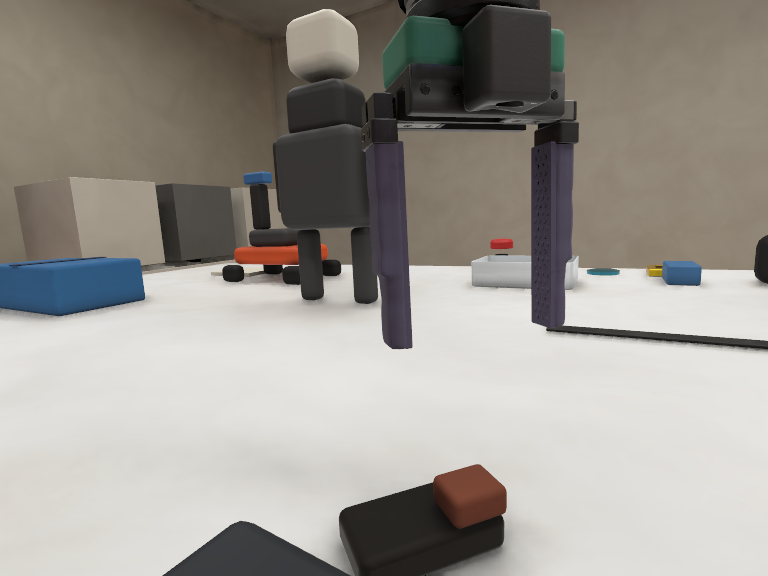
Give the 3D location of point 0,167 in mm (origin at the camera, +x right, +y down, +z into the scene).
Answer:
(-2836, -891, 3075)

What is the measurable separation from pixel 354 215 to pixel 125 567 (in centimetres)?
72.9

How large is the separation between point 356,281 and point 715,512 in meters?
0.771

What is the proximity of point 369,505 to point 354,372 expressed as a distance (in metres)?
0.289

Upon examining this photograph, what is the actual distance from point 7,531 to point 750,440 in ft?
1.839

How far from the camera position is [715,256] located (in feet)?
11.716

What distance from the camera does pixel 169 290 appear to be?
134.6 cm

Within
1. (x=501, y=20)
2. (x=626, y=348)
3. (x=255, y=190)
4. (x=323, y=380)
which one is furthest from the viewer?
(x=255, y=190)

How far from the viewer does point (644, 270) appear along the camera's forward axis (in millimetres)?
1314

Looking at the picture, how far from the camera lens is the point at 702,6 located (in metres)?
3.350

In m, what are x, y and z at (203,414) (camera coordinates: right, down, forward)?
(-0.190, 0.133, 0.439)

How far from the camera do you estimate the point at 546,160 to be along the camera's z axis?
0.724ft

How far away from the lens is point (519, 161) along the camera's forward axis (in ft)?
13.763

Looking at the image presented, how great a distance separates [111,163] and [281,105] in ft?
7.927

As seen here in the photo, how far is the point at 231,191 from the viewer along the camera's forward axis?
3.041 metres

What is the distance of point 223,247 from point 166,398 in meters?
2.552

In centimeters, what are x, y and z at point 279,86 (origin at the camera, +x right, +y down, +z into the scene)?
(-136.7, -263.7, 544.2)

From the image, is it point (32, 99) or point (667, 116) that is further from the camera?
point (667, 116)

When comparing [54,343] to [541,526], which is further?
[54,343]

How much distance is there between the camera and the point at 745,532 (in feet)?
0.816

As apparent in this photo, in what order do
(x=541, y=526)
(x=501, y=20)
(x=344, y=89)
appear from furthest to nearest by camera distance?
(x=344, y=89) → (x=541, y=526) → (x=501, y=20)

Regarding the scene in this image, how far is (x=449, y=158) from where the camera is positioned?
14.859ft

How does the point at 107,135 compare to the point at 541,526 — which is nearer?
the point at 541,526
